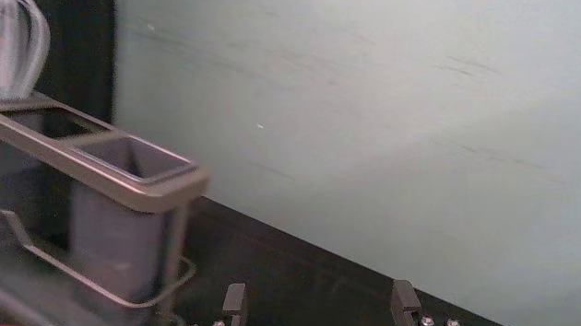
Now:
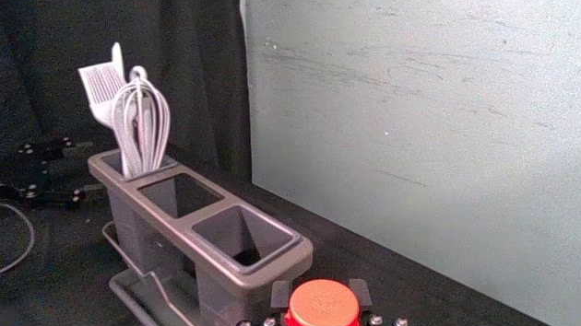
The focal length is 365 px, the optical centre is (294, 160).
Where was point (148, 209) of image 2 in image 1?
[13, 128]
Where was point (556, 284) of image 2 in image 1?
[390, 262]
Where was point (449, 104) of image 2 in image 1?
[317, 103]
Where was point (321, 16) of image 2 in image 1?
[204, 3]
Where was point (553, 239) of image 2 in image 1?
[390, 224]
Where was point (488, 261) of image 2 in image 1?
[340, 247]
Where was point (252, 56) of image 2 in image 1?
[123, 33]
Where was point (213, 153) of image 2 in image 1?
hidden
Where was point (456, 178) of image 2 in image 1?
[318, 170]
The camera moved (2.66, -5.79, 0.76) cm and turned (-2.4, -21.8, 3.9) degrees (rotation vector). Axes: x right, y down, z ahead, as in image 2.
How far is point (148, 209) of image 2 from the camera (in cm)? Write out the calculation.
Match in image 1: (13, 128)
Lens distortion: small
With the camera's turn undone = (13, 128) rotated by (2.4, 21.8, -3.9) degrees = (189, 131)
Disparity in y = 131 - 209 = -78 px
Pixels from centre = 131 - 160 = -29 px
Depth = (focal length × move down - pixels from centre × move ahead) / disparity = (365 × (-5.79) - (-29) × 0.76) / (-78) = (-2113.35 - (-22.04)) / (-78) = -2091.31 / (-78) = 26.8 cm
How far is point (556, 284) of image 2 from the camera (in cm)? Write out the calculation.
Match in image 1: (390, 262)
Lens distortion: small
With the camera's turn undone = (390, 262) rotated by (2.4, 21.8, -3.9) degrees = (570, 251)
Disparity in y = 251 - 284 = -33 px
Pixels from centre = 251 - 160 = 91 px
Depth = (focal length × move down - pixels from centre × move ahead) / disparity = (365 × (-5.79) - 91 × 0.76) / (-33) = (-2113.35 - 69.16) / (-33) = -2182.51 / (-33) = 66.1 cm
